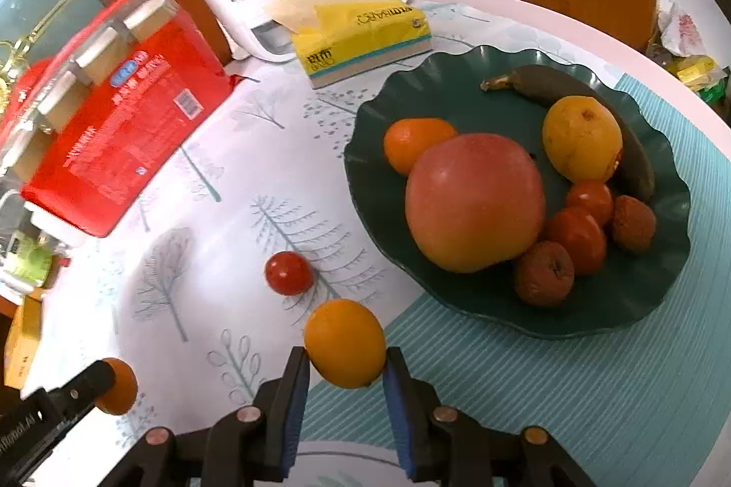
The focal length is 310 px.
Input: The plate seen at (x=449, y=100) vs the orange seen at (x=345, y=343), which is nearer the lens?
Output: orange
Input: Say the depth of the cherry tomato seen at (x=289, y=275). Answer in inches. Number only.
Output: 6.8
